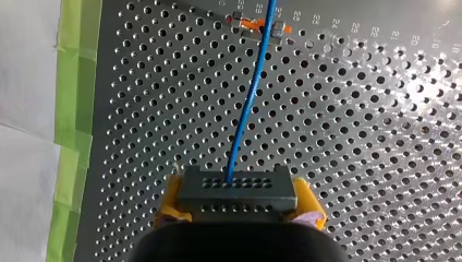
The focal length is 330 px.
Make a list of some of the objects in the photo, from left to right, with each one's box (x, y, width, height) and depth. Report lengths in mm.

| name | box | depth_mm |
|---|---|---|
| green tape | [47, 0, 55, 262] | 385 |
| perforated metal board | [75, 0, 387, 262] | 353 |

